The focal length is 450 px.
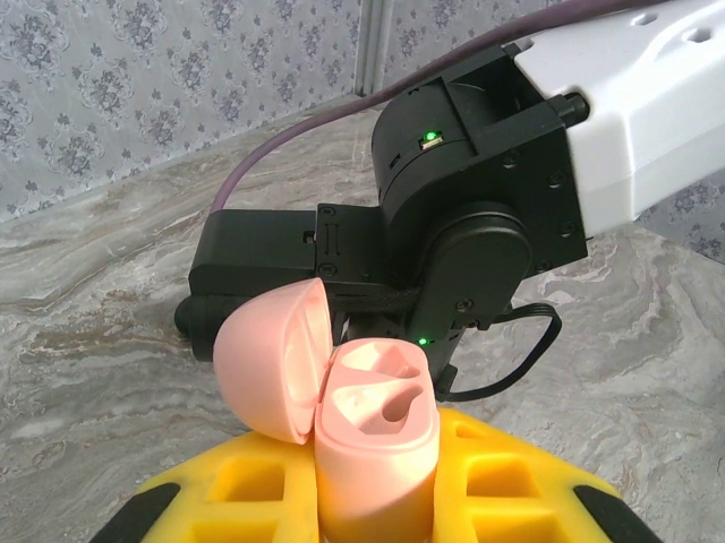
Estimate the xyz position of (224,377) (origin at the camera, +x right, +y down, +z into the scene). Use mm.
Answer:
(-23, 17, 70)

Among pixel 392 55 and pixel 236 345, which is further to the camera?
pixel 392 55

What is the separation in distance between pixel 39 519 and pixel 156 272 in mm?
237

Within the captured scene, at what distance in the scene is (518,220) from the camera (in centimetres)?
13.9

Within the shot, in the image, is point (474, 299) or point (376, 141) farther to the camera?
point (376, 141)

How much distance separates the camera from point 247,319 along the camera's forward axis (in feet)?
0.235

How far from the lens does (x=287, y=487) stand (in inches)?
2.43

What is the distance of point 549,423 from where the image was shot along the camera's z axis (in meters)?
0.386

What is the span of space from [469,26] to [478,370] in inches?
22.82

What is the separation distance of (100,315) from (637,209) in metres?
0.437

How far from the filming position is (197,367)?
387 millimetres

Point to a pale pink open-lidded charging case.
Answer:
(380, 434)

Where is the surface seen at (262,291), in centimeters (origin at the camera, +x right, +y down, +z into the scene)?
(-4.3, 0.8, 18.2)

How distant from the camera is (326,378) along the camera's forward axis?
84mm

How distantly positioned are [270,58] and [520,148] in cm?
66.5

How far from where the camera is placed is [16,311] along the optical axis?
40.6 centimetres

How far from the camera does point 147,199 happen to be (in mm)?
544

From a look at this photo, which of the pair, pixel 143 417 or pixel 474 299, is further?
pixel 143 417
